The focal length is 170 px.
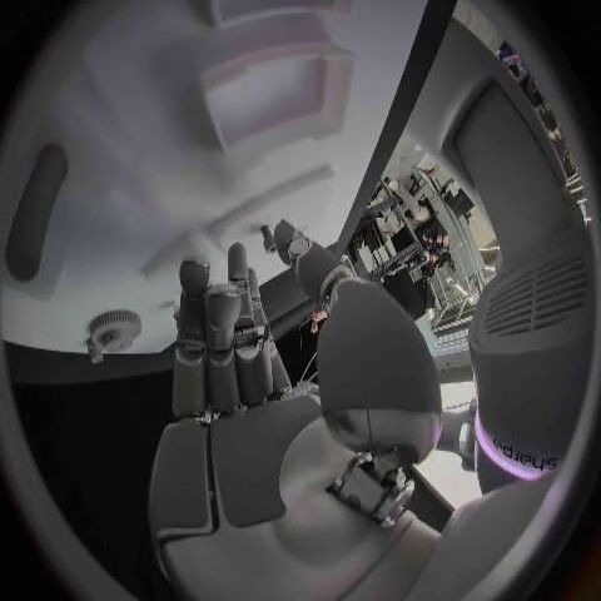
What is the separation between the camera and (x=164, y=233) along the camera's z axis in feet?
0.309

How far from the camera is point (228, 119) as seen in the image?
62mm

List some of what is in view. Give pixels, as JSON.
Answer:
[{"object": "board", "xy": [124, 164]}]

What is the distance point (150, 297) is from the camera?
0.133m

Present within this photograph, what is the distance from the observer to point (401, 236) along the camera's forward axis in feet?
4.280

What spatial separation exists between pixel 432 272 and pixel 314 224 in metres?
2.940

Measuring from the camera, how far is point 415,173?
1.841 meters

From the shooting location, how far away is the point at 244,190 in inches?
4.32

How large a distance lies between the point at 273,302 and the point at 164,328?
0.909ft

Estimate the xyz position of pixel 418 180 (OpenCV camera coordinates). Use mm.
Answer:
(1858, -1442, 1905)

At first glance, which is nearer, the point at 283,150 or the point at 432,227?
the point at 283,150

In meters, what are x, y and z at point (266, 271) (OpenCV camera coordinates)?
(-0.044, -0.034, 0.244)

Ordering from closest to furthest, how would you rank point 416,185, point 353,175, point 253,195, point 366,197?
point 253,195, point 353,175, point 366,197, point 416,185

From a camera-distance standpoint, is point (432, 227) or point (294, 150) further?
point (432, 227)

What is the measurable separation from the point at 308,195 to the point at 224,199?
7.9 cm

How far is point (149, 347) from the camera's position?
0.718 ft

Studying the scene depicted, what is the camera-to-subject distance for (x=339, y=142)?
0.112 meters

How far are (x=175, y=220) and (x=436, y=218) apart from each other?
2.988 metres
